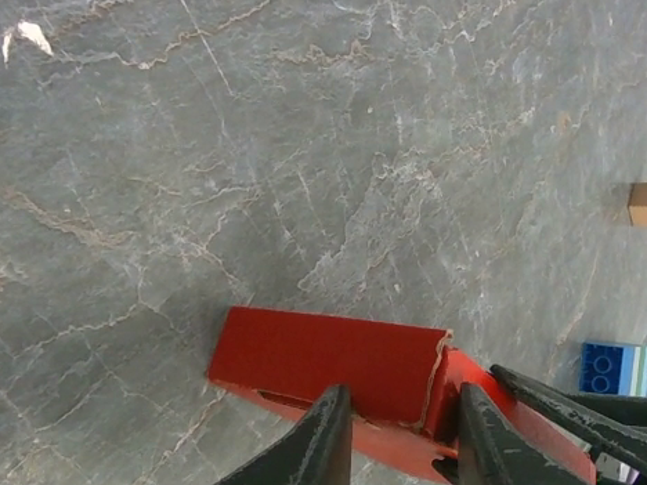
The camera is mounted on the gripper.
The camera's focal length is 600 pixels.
> On which side should I place a label so it sits over the small blue studded brick @ (606, 366), right or left?
Right.
> Which half of the photo, left or right, would you crop off to get rid of the small blue studded brick @ (606, 366)?
Right.
